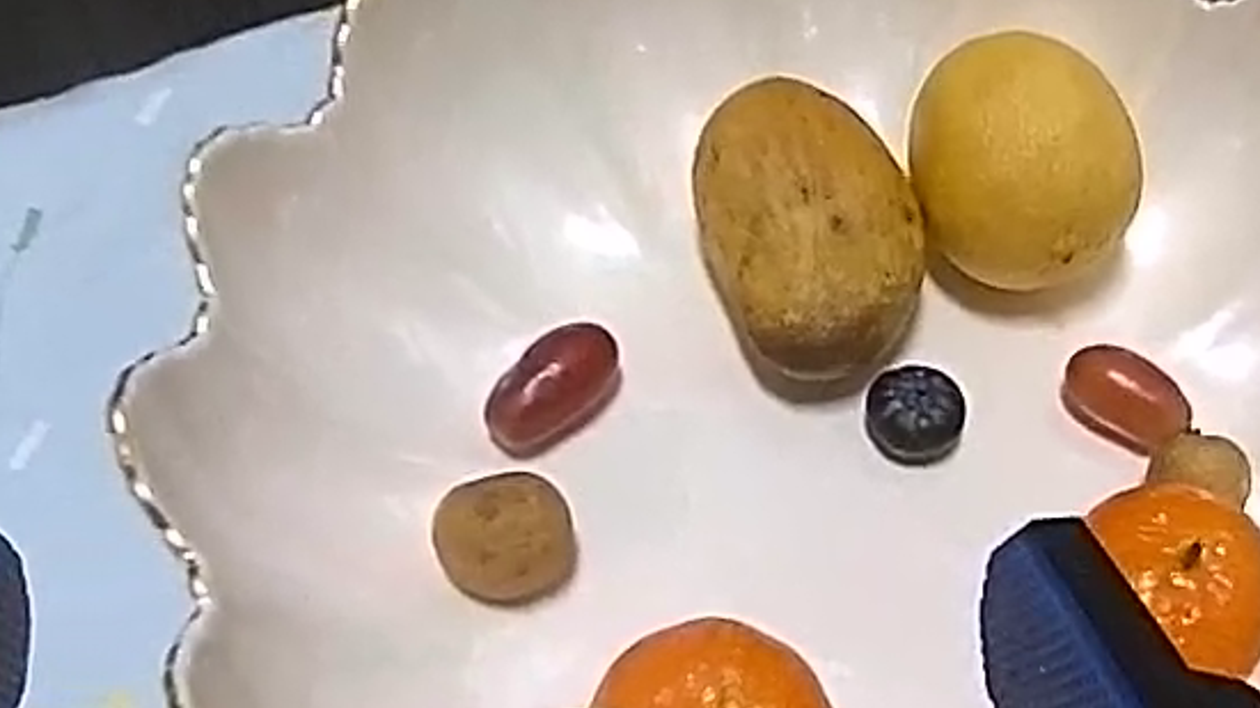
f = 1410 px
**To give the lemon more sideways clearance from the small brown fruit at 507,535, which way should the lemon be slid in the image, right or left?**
Right.

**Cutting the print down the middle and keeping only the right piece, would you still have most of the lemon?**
Yes.

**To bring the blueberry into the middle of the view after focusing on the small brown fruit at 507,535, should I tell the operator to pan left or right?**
Right.

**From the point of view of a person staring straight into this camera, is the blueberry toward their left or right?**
Left.

